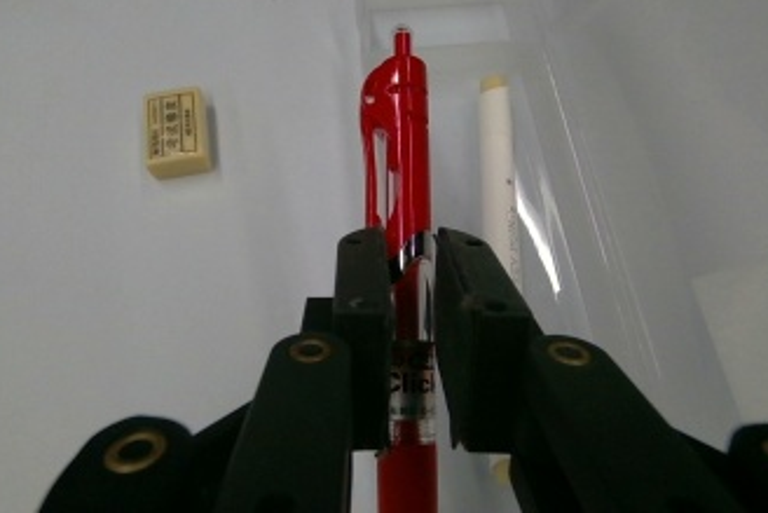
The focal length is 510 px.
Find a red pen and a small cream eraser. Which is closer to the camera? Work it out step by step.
Red pen: pixel (394, 90), depth: about 9.7 cm
Small cream eraser: pixel (176, 141), depth: about 19.1 cm
Comparison: 9.7 < 19.1
Answer: red pen
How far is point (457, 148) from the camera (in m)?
0.204
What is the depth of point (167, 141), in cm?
19.1
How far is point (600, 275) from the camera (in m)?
0.183
